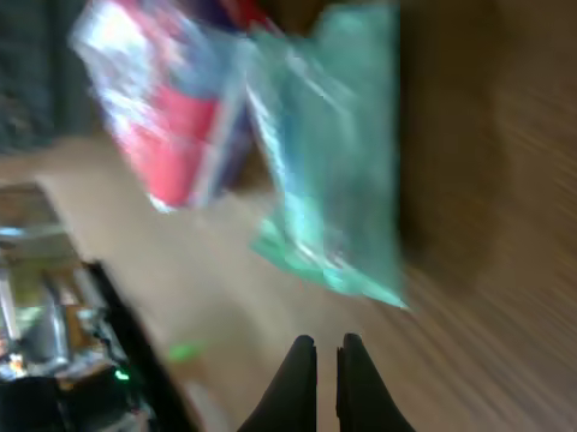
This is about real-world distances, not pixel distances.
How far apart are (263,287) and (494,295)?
0.525 feet

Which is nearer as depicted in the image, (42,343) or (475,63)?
(475,63)

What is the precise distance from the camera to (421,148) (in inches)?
6.30

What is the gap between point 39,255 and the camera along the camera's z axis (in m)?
2.007

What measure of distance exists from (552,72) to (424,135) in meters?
0.050

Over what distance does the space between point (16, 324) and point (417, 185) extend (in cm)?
216.9

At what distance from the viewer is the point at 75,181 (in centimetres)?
61.0

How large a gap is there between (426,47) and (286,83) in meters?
0.057

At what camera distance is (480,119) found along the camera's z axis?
13.9cm

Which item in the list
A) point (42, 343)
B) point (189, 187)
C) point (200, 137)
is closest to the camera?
point (200, 137)

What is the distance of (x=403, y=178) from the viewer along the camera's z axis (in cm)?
17.0

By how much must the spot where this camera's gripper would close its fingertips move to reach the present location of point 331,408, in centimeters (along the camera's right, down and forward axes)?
(1.9, 8.5, 14.5)

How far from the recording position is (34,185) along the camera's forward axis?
2.243m

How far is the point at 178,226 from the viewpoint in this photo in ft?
1.181

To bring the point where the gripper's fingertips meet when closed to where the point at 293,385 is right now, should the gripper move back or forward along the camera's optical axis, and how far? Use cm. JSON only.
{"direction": "back", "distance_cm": 2.6}

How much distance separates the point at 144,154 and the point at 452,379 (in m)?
0.205

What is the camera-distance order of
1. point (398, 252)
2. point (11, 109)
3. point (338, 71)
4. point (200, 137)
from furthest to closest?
point (11, 109) > point (200, 137) > point (398, 252) > point (338, 71)

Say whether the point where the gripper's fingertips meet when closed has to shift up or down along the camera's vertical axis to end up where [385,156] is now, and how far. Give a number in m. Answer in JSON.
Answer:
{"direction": "up", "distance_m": 0.058}

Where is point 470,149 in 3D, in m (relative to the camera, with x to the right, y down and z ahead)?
(0.070, -0.026, 0.144)

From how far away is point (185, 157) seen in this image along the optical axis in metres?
0.224

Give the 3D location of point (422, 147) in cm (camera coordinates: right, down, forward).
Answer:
(5.6, -2.9, 16.0)

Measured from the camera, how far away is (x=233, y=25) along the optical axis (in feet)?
0.625

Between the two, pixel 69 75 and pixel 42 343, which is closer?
pixel 69 75

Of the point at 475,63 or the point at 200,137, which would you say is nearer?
the point at 475,63

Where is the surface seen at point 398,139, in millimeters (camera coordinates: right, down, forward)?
(48, -33, 168)

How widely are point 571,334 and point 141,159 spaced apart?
234 millimetres

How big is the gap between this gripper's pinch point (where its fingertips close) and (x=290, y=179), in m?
0.078
